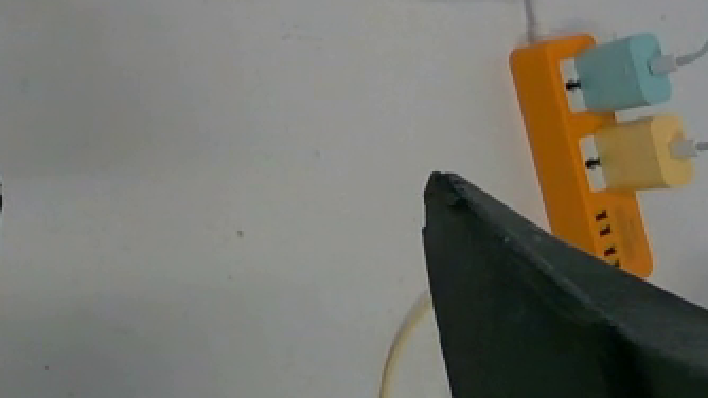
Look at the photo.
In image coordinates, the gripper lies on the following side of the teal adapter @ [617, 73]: left.
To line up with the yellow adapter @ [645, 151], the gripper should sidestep right.
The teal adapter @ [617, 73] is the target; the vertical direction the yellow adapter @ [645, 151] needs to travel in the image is up.
